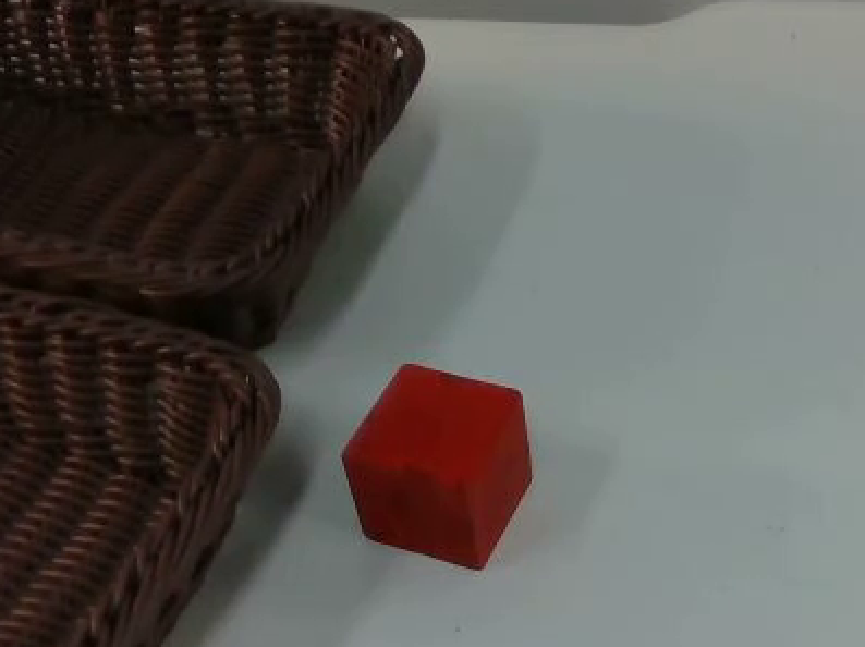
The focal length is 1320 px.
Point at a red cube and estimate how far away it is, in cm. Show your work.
Location: (441, 473)
Opposite edges: (414, 549), (462, 377)
Span in pixels = sqrt((462 - 414)**2 + (549 - 377)**2) = 179 px
Actual span ~ 6.6 cm
Depth = focal length * actual span / span in pixels = 1320 * 6.6 / 179 = 48.7 cm
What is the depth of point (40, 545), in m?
0.49
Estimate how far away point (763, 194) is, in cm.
62.0
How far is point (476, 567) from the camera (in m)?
0.49
